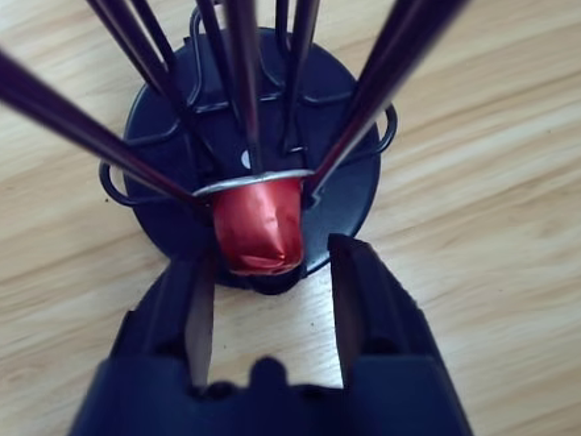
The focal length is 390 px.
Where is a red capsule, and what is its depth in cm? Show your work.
Location: (261, 224)
Endpoints: (256, 177), (268, 274)
Size in the image = sqrt((268 - 256)^2 + (274 - 177)^2) = 98 px
Real size ≈ 2.8 cm
Depth = focal length * real size / size in the image = 390 * 2.8 / 98 = 11.1 cm
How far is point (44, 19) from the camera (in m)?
0.17
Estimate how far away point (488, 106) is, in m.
0.17
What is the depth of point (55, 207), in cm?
17.7
